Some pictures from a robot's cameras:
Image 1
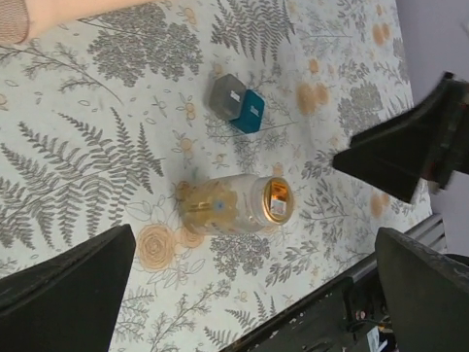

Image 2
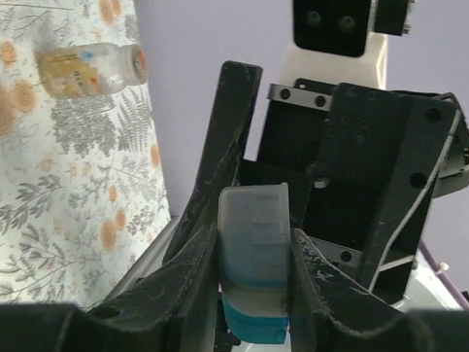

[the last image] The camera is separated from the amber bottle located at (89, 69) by 0.402 meters.
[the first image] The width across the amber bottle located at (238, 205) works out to 0.047 meters.
